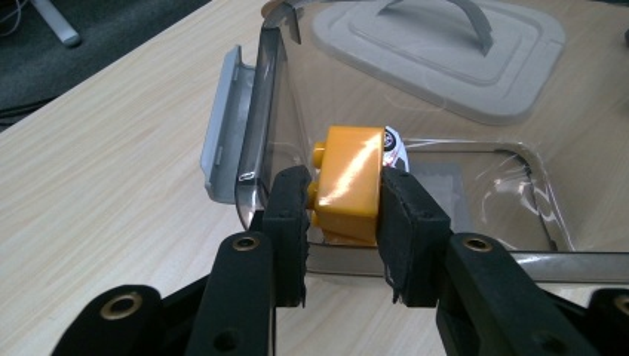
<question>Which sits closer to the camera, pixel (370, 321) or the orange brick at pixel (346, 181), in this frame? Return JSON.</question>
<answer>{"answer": "orange brick at pixel (346, 181)"}</answer>
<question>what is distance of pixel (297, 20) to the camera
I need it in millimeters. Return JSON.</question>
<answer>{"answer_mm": 193}</answer>
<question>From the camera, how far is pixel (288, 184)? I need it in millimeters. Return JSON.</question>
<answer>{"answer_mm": 96}</answer>
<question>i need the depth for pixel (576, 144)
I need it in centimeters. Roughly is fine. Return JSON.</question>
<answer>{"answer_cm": 28}</answer>
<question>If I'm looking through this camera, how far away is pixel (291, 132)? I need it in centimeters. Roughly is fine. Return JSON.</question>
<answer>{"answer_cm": 21}</answer>
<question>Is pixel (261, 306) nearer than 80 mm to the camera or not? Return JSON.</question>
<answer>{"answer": true}</answer>
